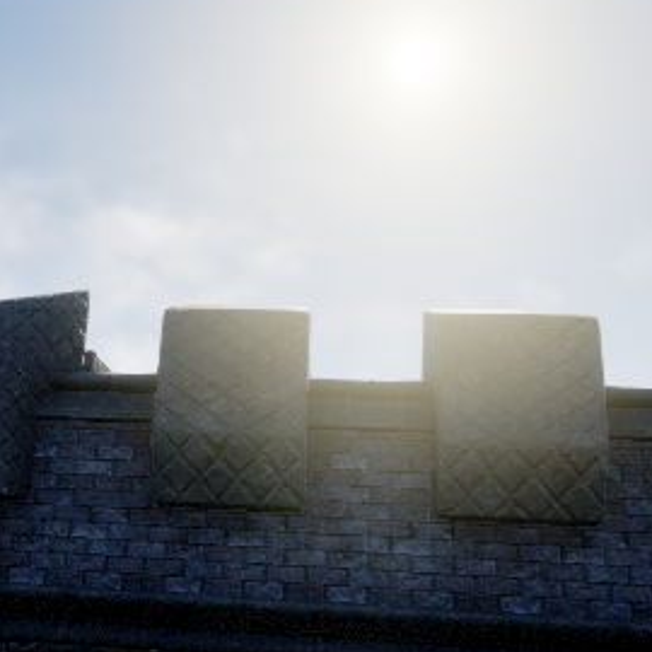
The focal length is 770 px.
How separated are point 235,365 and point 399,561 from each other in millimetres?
2299

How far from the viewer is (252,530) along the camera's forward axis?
22.9 ft

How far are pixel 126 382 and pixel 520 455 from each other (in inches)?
147

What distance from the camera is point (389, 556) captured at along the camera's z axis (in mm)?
6930

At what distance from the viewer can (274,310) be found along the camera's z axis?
7229mm

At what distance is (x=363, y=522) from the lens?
277 inches

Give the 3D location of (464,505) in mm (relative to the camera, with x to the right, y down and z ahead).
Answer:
(1168, 1612, 6811)

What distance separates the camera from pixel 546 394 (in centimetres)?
696

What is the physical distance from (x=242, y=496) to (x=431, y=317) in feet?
8.55

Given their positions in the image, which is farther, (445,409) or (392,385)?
(392,385)

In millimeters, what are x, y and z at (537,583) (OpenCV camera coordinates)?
(1812, 2305, 6893)

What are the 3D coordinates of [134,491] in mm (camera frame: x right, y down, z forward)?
(-1846, 1612, 7069)

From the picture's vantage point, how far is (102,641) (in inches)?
262

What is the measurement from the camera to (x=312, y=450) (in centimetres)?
726

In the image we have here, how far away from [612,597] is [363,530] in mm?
2180

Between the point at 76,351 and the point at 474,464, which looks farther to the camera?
the point at 76,351

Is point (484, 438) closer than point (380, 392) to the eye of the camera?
Yes

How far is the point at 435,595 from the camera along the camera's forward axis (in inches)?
269

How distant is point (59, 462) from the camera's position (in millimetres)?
7144

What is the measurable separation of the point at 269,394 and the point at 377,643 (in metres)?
2.42

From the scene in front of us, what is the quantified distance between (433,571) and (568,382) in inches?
79.8
